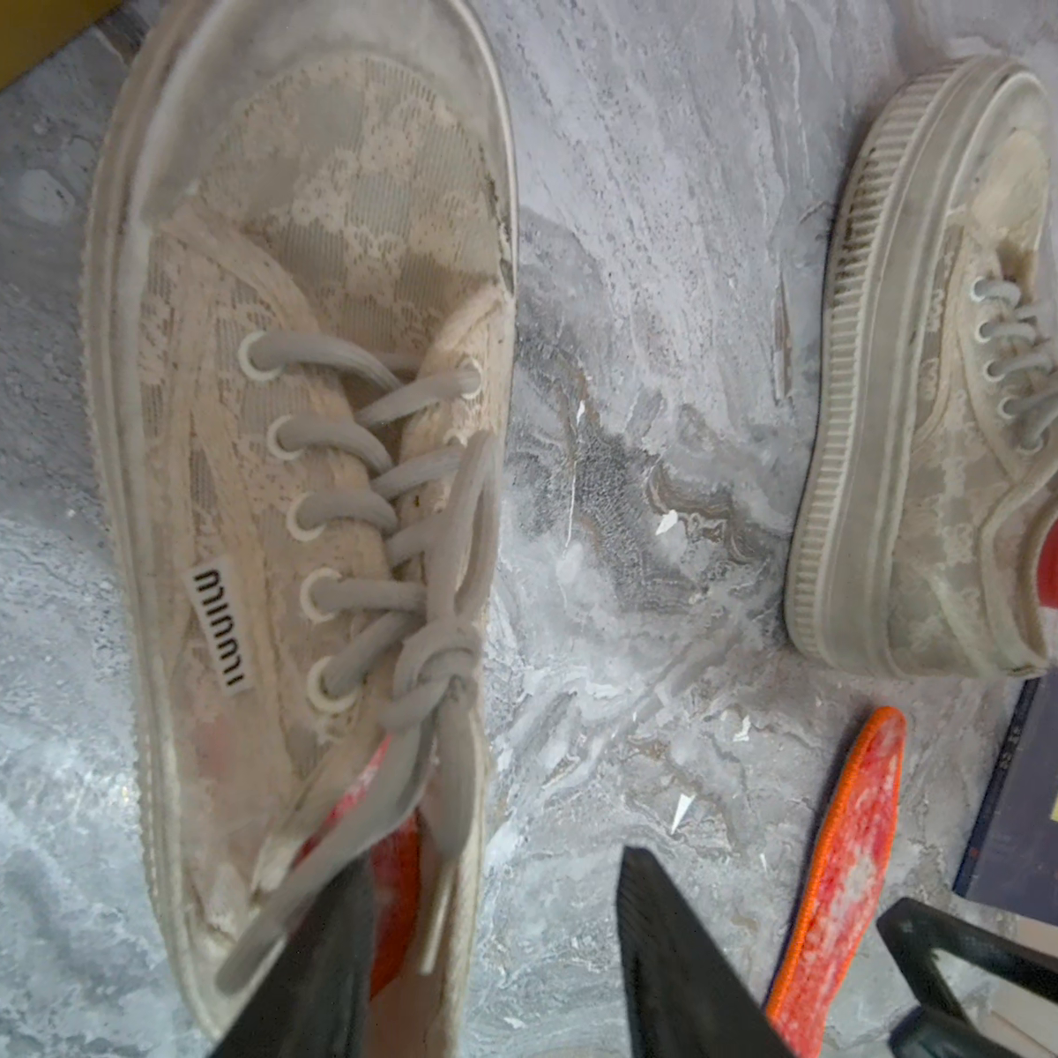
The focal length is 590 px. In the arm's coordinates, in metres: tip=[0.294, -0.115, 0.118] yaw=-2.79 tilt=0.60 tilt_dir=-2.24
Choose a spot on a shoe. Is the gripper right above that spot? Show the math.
Shoe: at (962, 428)
Spot straight below the gripper: (327, 665)
Offset right in the picture ≈ 0.237 m
Offset up in the picture ≈ 0.066 m
Picture right, in the arm's axes = (cos(yaw), sin(yaw)) = (cos(-2.79), sin(-2.79)) = (-0.939, -0.344)
Picture up, in the arm's axes = (-sin(yaw), cos(yaw)) = (0.344, -0.939)
Move = offset right × picture right + offset up × picture up = 0.237 × (-0.939, -0.344) + 0.066 × (0.344, -0.939) = (-0.200, -0.144) m
New position = tip + move = (0.294, -0.115) + (-0.200, -0.144) = (0.094, -0.259) m
Distance to move = √((-0.200)² + (-0.144)²) = 0.246 m
Lined up (within 0.02 m)? 0.246 ≥ 0.02, so no
